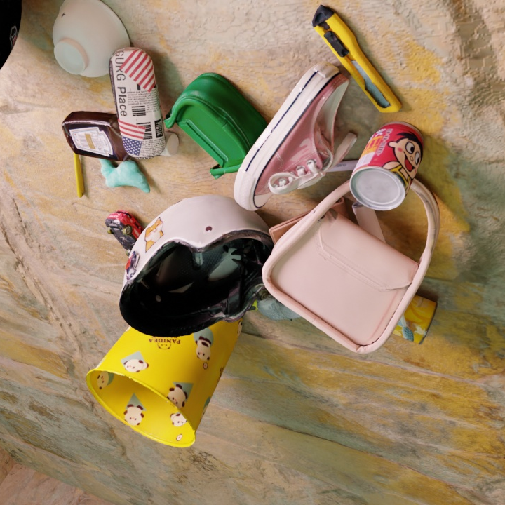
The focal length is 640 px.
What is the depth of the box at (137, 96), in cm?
90.5
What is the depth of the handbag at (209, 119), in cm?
88.0
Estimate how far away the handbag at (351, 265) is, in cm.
85.1
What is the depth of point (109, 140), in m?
0.985
